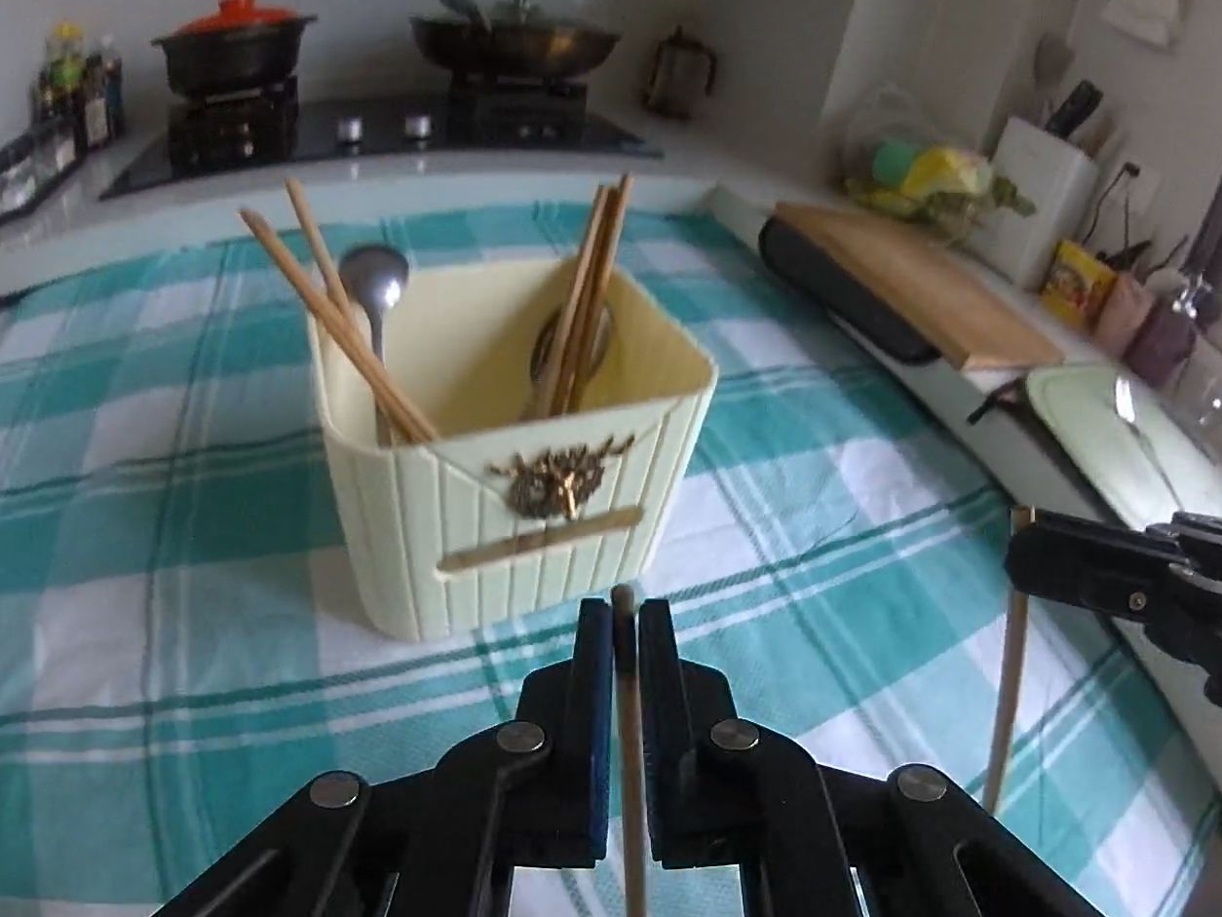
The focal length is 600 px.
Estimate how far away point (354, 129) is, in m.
0.598
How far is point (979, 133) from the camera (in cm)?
70.4
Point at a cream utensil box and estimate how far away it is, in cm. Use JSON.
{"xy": [441, 551], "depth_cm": 22.6}
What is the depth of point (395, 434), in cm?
26.1
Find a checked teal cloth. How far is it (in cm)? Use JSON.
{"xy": [128, 643], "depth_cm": 21.6}
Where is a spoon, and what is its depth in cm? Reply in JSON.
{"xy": [371, 274], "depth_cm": 25.7}
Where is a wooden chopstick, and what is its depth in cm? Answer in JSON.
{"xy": [295, 190], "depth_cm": 23.0}
